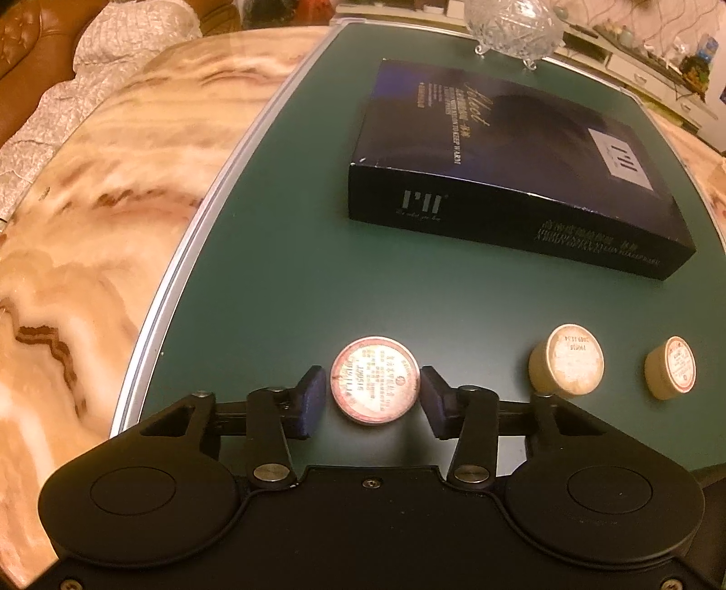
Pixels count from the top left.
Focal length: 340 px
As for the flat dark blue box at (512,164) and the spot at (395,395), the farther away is the flat dark blue box at (512,164).
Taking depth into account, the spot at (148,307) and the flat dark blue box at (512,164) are twenty-five centimetres apart.
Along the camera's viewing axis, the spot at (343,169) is twenty-four centimetres out.
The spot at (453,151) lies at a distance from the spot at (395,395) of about fourteen centimetres.
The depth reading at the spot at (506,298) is twenty centimetres.
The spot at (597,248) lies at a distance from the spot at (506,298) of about eight centimetres.
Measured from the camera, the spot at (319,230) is twenty-one centimetres away.
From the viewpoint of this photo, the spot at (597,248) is twenty centimetres away.
